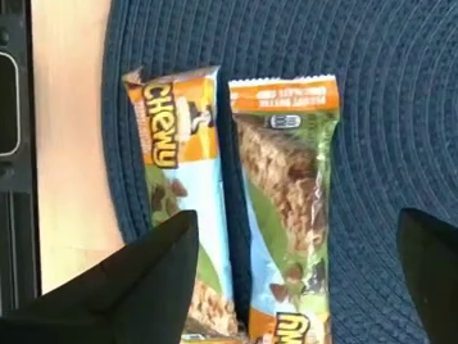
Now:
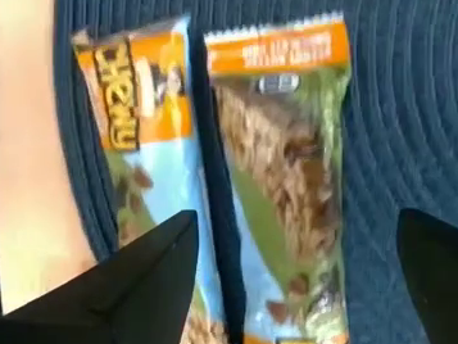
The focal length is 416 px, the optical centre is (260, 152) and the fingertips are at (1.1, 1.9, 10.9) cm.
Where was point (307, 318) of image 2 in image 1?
[300, 298]
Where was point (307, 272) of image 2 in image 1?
[302, 263]
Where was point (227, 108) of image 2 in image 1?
[246, 138]
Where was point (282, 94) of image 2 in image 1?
[288, 129]
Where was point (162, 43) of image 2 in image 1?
[197, 85]
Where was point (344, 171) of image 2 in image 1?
[331, 189]
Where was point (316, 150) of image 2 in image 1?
[312, 173]
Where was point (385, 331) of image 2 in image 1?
[356, 311]
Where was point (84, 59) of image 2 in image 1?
[134, 94]
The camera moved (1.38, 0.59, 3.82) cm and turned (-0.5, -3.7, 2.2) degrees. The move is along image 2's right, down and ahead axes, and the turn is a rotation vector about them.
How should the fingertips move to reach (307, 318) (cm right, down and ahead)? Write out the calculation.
Same point in image 1: (300, 298)
Lens distortion: small
Without the rotation = (300, 298) rotated by (0.5, 3.7, -2.2) degrees = (333, 293)
Disparity in x = 333 - 307 = 26 px
Pixels from centre = 333 - 260 = 73 px
Depth = (focal length × move right - pixels from centre × move ahead) / disparity = (416 × 1.38 - 73 × 3.82) / 26 = (574.08 - 278.86) / 26 = 295.22 / 26 = 11.4 cm
Right of the camera = (x - centre x) × depth / focal length = (307 - 260) × 11.4 / 416 = 1.3 cm
Down from the camera = (y - centre y) × depth / focal length = (318 - 152) × 11.4 / 416 = 4.5 cm
From the fingertips = (right, down, depth) - fingertips = (1.3, 4.5, 11.4) - (1.1, 1.9, 10.9) = (0.2, 2.6, 0.5) cm
Between the fingers? no
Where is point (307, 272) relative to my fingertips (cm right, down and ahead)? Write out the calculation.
Same point in image 1: (302, 263)
Lens distortion: small
Without the rotation = (302, 263) rotated by (0.5, 3.7, -2.2) degrees = (333, 258)
Disparity in x = 333 - 307 = 26 px
Pixels from centre = 333 - 260 = 73 px
Depth = (focal length × move right - pixels from centre × move ahead) / disparity = (416 × 1.38 - 73 × 3.82) / 26 = (574.08 - 278.86) / 26 = 295.22 / 26 = 11.4 cm
Right of the camera = (x - centre x) × depth / focal length = (307 - 260) × 11.4 / 416 = 1.3 cm
Down from the camera = (y - centre y) × depth / focal length = (272 - 152) × 11.4 / 416 = 3.3 cm
From the fingertips = (right, down, depth) - fingertips = (1.3, 3.3, 11.4) - (1.1, 1.9, 10.9) = (0.2, 1.4, 0.5) cm
Between the fingers? maybe
